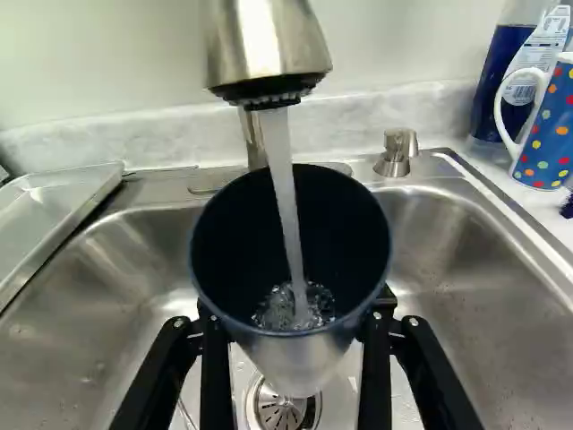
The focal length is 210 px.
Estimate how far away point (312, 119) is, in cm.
35.0
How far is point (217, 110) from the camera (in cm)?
34.3
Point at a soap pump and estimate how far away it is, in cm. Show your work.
Position in the image: (396, 154)
Edges: (390, 176), (405, 128)
Size in pixels = sqrt((405 - 390)**2 + (176 - 128)**2) = 50 px
True size ~ 6.5 cm
Distance from the camera = focal length * true size / size in pixels = 210 * 6.5 / 50 = 27.3 cm
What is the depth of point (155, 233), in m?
0.331
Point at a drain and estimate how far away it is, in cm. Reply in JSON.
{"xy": [273, 414], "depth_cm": 29.2}
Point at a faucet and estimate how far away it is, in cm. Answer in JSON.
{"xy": [269, 44], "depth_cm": 6.8}
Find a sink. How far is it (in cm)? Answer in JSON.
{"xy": [98, 287], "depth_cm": 27.5}
